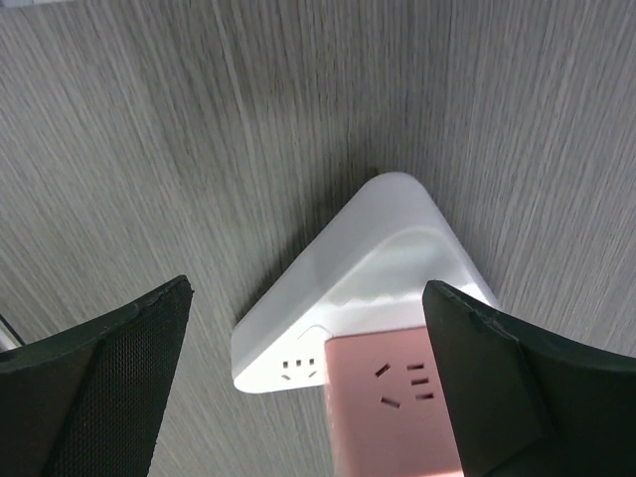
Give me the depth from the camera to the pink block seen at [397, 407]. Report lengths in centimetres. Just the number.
15.2

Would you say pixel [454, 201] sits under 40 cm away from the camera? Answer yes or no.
Yes.

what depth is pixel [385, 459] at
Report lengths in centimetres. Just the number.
14.0

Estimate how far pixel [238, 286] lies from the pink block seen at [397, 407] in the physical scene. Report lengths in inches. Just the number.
3.8

